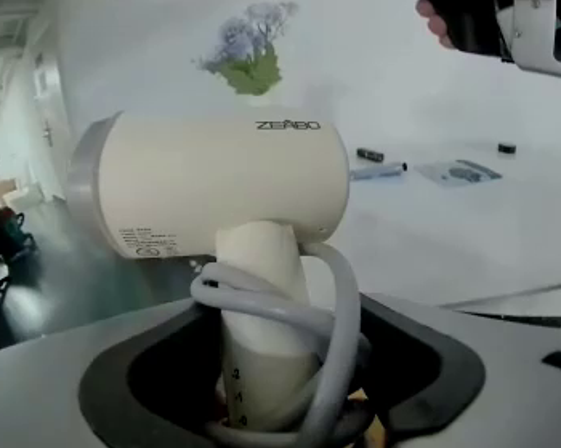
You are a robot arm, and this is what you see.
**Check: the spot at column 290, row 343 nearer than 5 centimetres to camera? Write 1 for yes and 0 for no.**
0

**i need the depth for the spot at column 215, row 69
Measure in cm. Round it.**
36 centimetres

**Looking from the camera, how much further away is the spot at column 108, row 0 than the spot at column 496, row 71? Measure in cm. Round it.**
41 centimetres

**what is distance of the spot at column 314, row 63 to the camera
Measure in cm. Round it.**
64 centimetres

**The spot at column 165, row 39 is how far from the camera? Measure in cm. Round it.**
82 centimetres

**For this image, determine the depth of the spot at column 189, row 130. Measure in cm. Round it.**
10 centimetres

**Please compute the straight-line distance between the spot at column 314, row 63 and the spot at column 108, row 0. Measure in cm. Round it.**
136 centimetres

